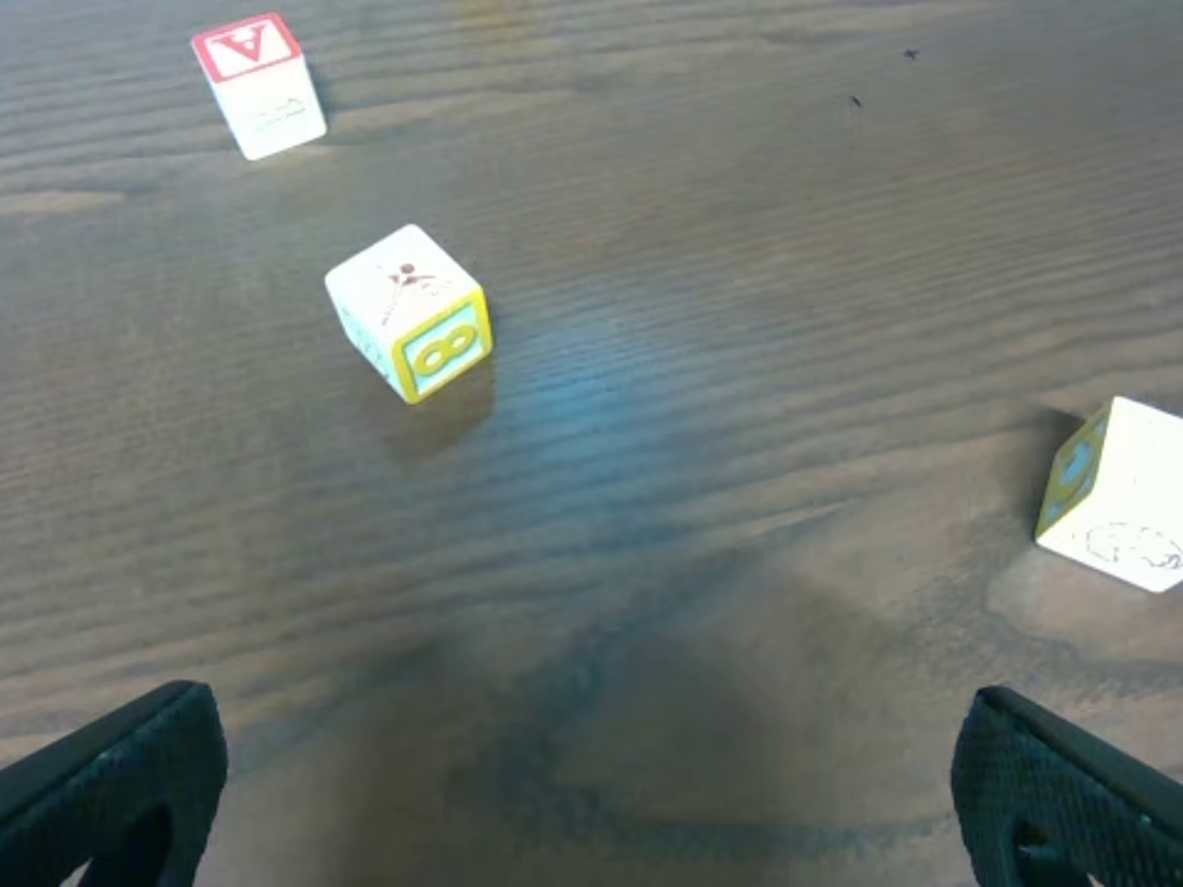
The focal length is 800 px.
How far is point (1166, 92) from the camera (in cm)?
29.0
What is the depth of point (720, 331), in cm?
23.7
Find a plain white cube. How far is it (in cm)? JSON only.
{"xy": [1144, 496], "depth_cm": 17.5}
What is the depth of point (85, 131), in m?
0.287
